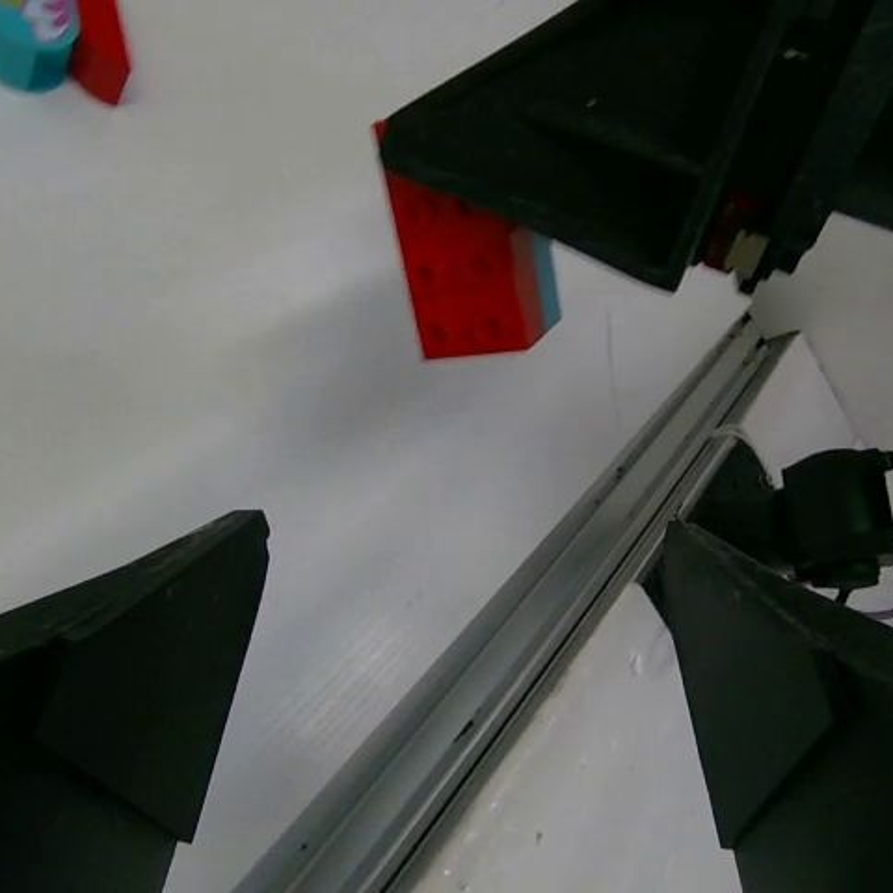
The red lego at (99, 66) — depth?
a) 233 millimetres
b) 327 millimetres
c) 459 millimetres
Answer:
b
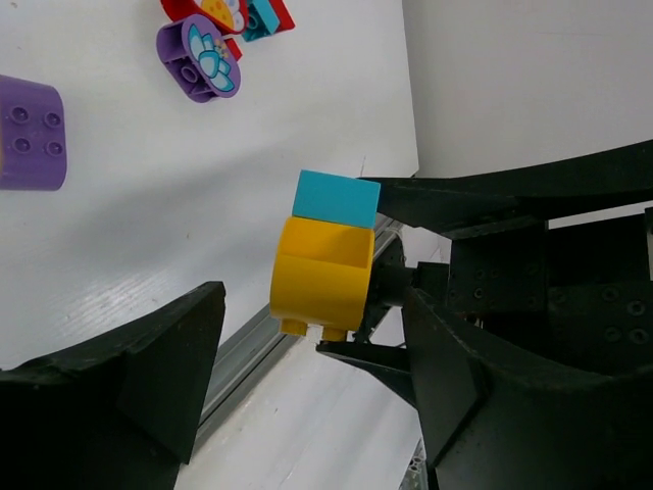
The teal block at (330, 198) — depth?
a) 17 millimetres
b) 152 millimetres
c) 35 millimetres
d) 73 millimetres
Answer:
b
